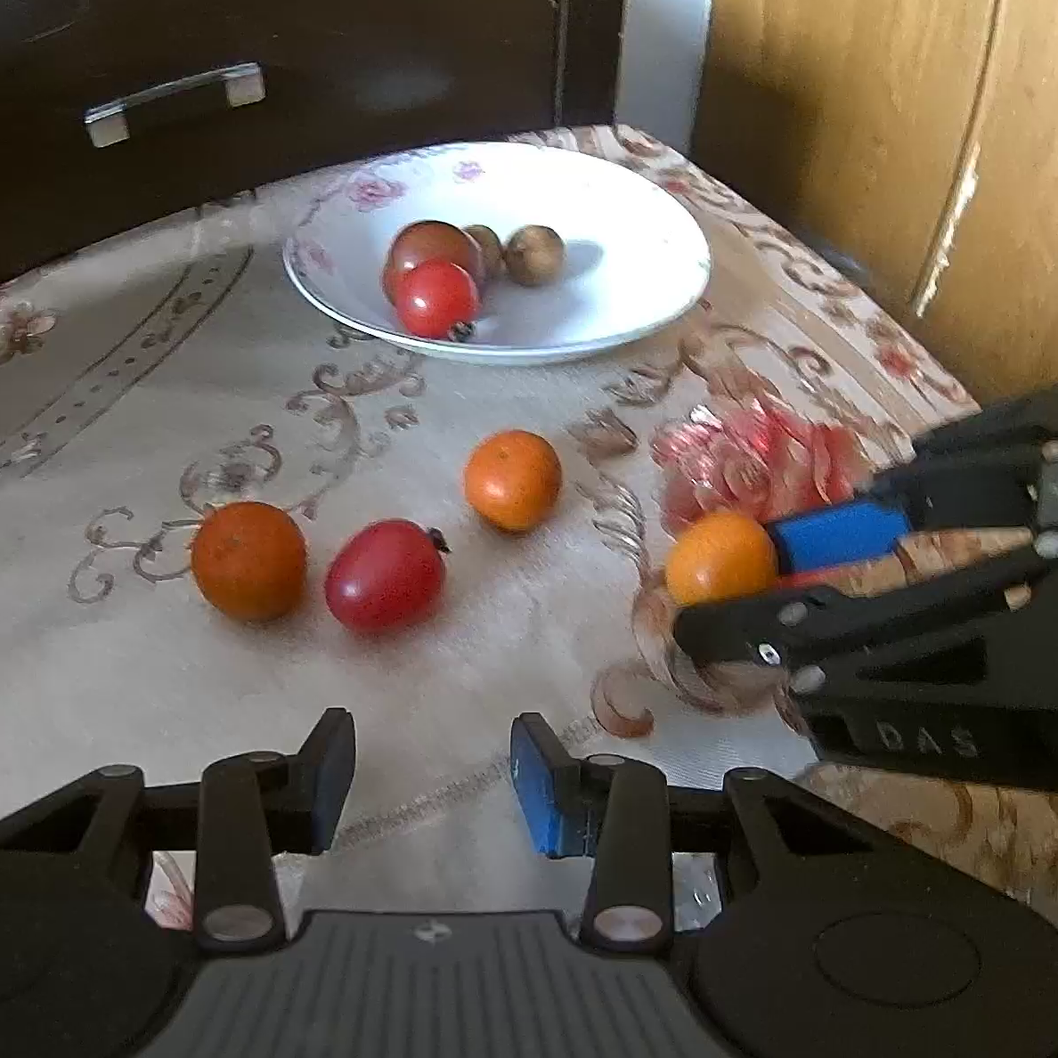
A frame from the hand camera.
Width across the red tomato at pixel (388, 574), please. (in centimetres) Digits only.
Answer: 3.0
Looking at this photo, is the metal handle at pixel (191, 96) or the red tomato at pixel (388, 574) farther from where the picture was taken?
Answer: metal handle
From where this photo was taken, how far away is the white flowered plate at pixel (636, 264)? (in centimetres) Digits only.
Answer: 27.0
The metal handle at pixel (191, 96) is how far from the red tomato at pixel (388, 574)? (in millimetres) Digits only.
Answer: 266
